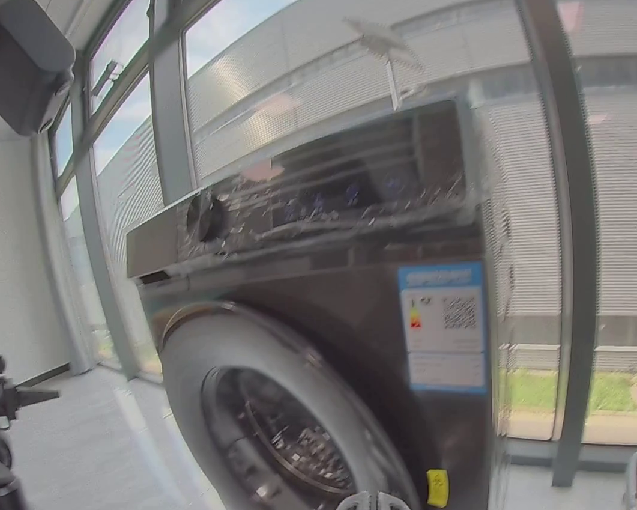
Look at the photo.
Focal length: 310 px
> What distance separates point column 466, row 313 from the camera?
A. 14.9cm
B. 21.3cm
B
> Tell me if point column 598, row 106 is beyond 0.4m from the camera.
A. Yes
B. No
A
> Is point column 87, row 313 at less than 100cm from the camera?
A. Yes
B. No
B
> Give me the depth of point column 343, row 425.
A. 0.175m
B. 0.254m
B
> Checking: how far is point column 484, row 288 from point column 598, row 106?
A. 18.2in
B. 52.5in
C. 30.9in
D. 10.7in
C
